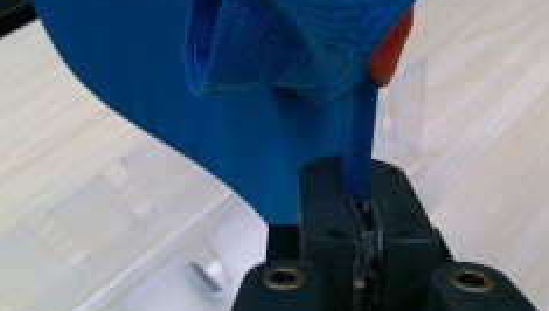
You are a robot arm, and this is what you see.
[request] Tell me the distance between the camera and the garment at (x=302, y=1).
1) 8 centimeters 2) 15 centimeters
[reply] 1) 8 centimeters
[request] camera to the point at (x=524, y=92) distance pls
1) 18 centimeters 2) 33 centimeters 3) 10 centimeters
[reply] 2) 33 centimeters
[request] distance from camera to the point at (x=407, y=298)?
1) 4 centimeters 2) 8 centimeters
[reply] 2) 8 centimeters
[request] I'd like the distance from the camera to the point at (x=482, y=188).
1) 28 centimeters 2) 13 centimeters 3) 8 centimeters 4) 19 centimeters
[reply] 1) 28 centimeters
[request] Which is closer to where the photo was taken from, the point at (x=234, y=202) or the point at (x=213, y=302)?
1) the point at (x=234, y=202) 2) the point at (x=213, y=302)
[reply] 2) the point at (x=213, y=302)
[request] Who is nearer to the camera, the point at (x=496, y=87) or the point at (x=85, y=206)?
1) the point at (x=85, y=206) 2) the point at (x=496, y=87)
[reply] 1) the point at (x=85, y=206)
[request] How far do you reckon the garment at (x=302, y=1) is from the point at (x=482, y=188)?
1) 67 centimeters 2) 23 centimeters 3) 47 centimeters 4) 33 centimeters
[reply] 2) 23 centimeters
